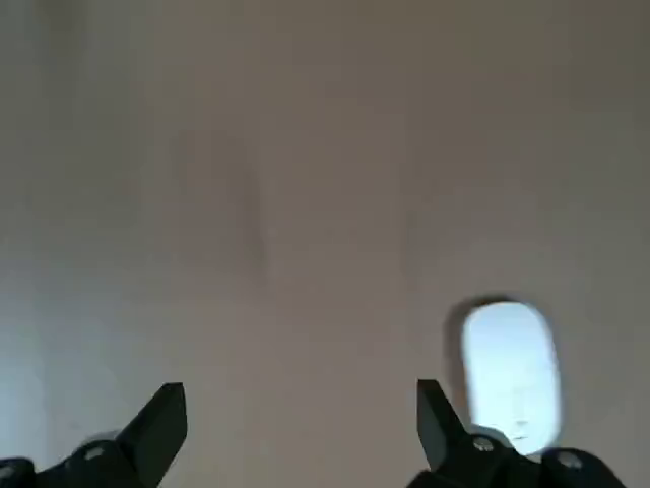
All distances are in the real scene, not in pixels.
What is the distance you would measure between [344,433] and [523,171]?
22.7cm

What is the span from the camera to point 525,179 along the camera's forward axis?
276mm

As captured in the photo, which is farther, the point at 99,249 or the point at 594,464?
the point at 99,249

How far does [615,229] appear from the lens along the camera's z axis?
0.914ft

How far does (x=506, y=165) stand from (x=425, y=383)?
0.199 meters

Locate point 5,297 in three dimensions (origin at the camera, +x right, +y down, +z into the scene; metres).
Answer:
(-0.227, 0.036, 0.276)

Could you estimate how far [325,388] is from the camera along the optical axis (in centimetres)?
28.2

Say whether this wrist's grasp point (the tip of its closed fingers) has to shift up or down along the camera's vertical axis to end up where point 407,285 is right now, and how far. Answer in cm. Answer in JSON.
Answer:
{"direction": "up", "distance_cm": 2.7}

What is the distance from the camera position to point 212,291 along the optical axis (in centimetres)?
27.7

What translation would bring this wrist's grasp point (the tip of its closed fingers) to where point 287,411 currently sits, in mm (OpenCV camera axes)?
(-19, 65, 127)

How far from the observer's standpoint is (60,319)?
0.909ft

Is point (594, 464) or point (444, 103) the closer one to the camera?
point (594, 464)

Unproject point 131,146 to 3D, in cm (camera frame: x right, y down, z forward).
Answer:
(-13.5, -6.9, 27.1)

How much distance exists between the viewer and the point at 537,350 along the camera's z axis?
10.49 inches

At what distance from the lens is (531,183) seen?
276 mm

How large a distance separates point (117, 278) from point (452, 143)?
254mm

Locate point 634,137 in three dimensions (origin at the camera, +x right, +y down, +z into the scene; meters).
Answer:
(0.217, -0.076, 0.275)

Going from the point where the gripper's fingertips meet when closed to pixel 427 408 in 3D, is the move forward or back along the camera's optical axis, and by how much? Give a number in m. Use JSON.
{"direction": "back", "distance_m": 0.035}

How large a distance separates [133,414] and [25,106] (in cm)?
22.8

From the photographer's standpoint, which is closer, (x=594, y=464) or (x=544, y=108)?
(x=594, y=464)

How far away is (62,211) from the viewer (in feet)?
0.896

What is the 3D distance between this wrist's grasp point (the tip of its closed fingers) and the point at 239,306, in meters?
0.134

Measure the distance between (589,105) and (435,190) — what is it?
124mm

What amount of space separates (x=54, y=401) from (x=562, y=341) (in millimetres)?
368

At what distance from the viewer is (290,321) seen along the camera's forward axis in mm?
279
